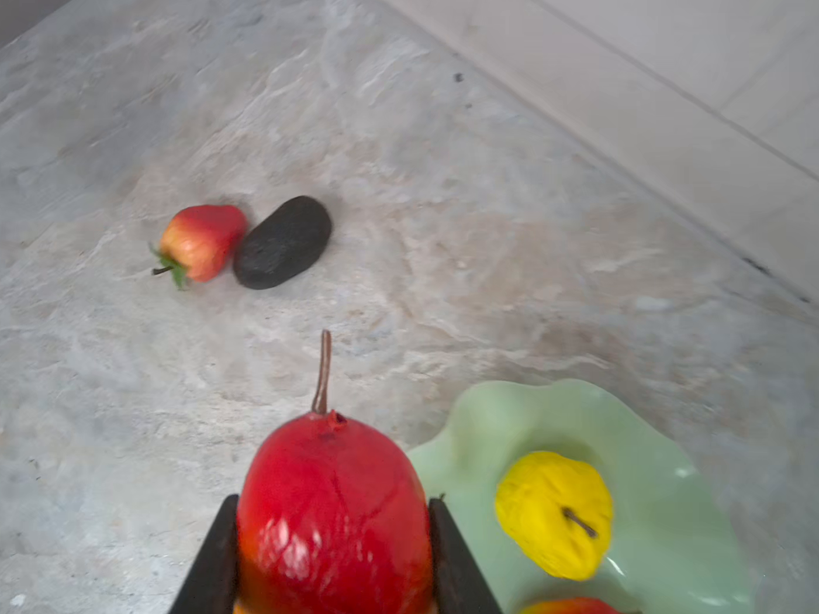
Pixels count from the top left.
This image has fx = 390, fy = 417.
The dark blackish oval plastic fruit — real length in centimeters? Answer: Approximately 9.1 cm.
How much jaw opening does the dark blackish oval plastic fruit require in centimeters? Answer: Approximately 5.0 cm.
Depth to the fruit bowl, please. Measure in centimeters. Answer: Approximately 25.7 cm.
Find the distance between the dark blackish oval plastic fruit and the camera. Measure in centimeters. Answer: Approximately 31.8 cm.
